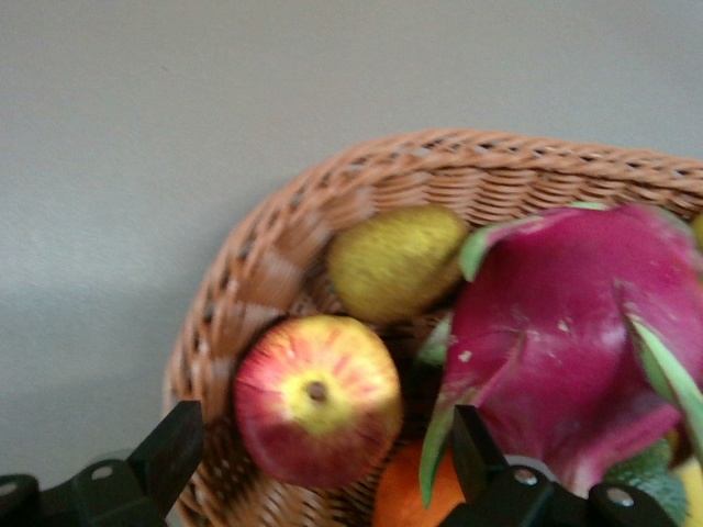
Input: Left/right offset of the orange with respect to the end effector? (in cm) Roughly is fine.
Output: 3 centimetres right
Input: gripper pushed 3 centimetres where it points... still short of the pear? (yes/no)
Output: No
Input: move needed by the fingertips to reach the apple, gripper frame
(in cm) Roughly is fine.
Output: 0 centimetres left, then 1 centimetre up, then 0 centimetres forward
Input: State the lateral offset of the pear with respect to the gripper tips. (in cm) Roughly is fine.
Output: 3 centimetres right
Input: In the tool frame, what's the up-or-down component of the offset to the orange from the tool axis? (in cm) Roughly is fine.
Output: 4 centimetres down
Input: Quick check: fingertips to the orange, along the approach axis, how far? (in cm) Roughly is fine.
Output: 1 centimetre
